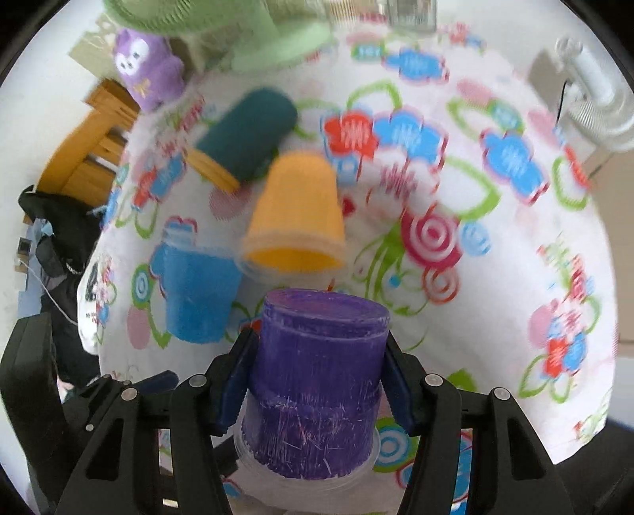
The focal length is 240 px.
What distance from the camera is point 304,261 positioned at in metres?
0.187

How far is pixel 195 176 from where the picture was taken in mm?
253

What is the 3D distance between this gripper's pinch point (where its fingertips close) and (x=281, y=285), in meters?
0.079

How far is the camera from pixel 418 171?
0.603 ft

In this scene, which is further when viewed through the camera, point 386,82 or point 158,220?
point 158,220

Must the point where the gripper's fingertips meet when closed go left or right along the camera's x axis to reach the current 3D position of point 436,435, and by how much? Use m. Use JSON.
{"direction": "right", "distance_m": 0.033}

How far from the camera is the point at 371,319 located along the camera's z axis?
8.8cm

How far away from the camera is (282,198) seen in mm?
142

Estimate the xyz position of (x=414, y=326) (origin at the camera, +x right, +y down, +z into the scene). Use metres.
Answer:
(0.073, 0.041, 0.166)

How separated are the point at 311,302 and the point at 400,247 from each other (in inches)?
4.22

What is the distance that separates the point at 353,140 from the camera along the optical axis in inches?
8.06

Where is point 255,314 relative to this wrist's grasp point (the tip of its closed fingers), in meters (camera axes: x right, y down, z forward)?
(-0.052, 0.000, 0.072)

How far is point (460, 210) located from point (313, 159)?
0.406 ft

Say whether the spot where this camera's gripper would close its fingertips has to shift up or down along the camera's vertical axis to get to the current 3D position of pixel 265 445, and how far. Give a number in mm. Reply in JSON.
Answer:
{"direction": "down", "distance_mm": 35}

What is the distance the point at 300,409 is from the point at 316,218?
9.9 centimetres

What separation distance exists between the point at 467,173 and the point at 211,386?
0.233 metres

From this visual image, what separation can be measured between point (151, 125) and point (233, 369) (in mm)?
489

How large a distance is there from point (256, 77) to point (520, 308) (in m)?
0.419

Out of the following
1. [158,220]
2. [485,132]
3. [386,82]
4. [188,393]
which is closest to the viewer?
[188,393]

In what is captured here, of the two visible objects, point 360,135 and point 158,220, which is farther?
point 158,220

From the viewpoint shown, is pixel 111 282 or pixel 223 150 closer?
pixel 223 150

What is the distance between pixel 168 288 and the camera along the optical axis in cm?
16.2

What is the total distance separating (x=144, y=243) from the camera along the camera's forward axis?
26.1 centimetres

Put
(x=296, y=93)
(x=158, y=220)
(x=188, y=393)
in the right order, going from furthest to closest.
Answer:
(x=158, y=220) → (x=296, y=93) → (x=188, y=393)

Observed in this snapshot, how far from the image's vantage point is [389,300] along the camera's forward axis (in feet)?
0.572

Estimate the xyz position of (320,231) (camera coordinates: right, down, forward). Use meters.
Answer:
(0.003, -0.021, 0.131)

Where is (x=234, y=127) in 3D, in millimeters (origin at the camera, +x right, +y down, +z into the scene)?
(-72, -128, 183)
